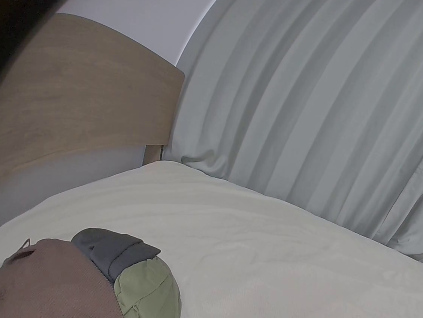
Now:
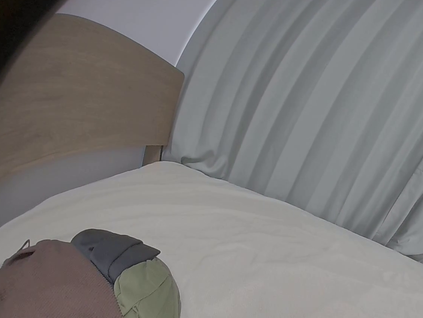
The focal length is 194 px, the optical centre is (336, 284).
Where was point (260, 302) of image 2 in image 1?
[260, 301]
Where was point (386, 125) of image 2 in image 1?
[386, 124]
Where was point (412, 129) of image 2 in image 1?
[413, 128]
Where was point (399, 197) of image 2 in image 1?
[400, 197]
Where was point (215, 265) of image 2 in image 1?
[216, 264]
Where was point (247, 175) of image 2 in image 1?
[247, 174]
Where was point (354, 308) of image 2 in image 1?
[354, 307]
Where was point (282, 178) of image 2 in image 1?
[282, 177]
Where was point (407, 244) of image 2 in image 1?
[407, 244]
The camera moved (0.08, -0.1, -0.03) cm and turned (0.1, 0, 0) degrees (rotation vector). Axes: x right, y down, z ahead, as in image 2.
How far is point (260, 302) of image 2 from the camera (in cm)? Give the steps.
Match in image 1: (260, 301)
Lens distortion: small
With the camera's turn undone = (260, 301) rotated by (-0.1, 0, 0) degrees = (260, 301)
Parallax in y = 301 − 302 = -1 px, too small to triangulate
Estimated depth ≈ 32.2 cm
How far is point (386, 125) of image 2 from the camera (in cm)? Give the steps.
Match in image 1: (386, 124)
Lens distortion: too large to triangulate
Estimated depth ≈ 88.2 cm
